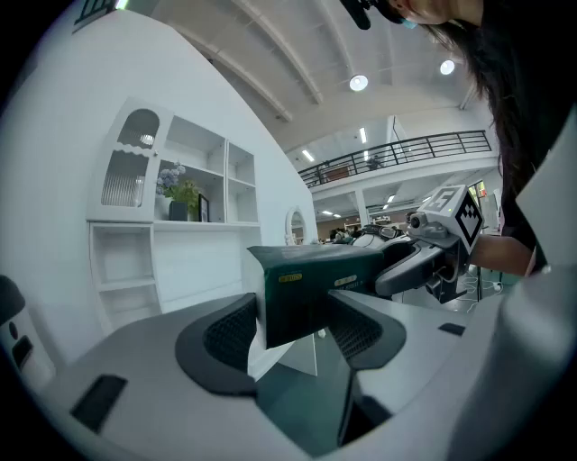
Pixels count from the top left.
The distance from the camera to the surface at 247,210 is 112.6 centimetres.
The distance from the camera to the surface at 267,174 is 170.2 centimetres.
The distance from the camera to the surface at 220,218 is 84.7 centimetres.
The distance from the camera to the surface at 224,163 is 85.6 centimetres.
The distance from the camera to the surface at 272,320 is 9.8 centimetres.
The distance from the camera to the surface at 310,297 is 10.6 centimetres.
